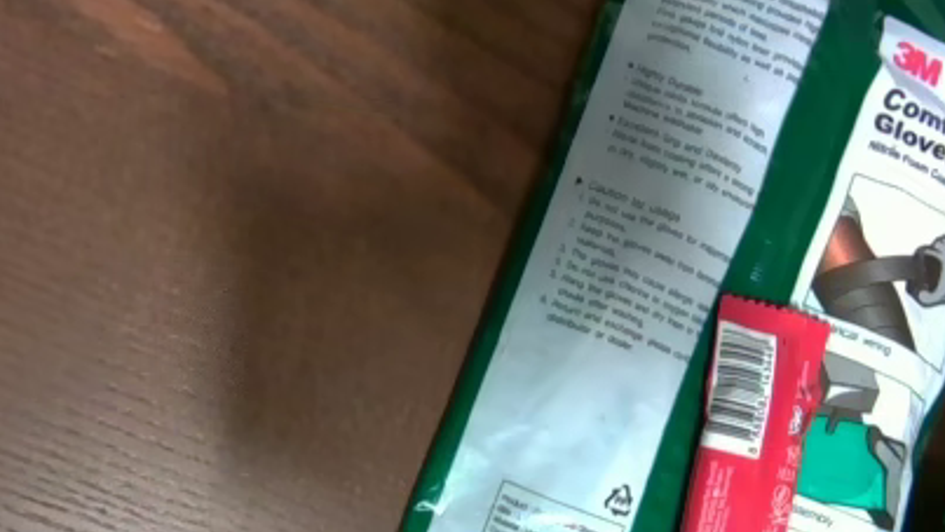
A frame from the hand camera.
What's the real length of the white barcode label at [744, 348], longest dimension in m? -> 0.03 meters
